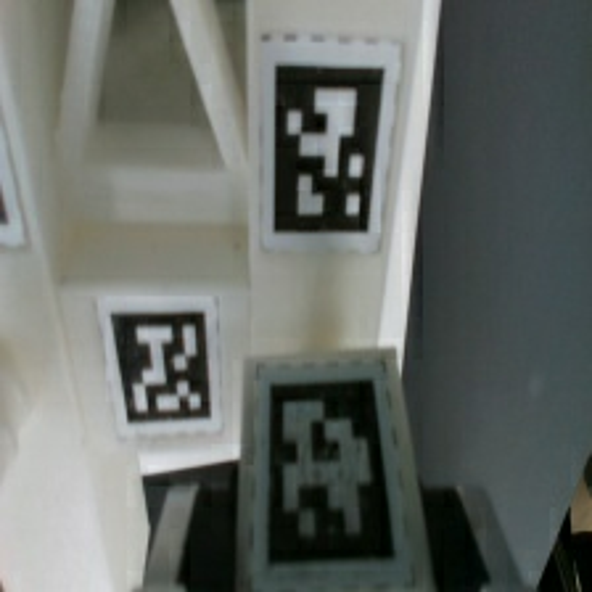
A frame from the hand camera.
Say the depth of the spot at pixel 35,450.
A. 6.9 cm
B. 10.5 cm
B.
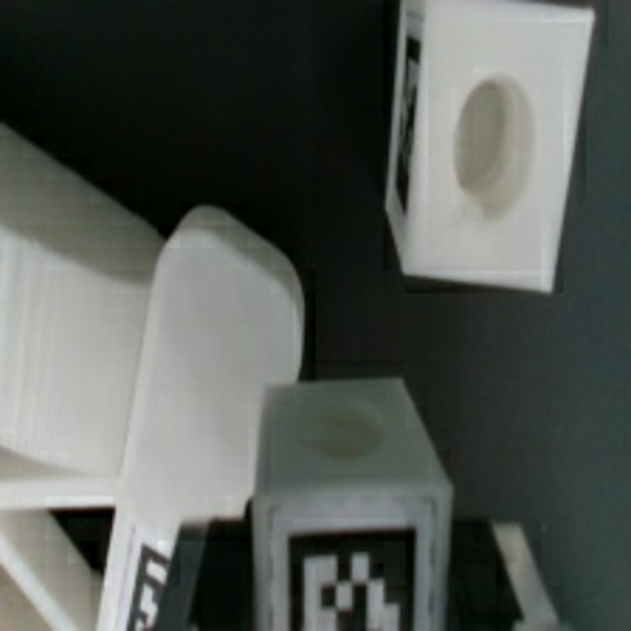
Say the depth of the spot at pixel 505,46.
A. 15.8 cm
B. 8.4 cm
B.
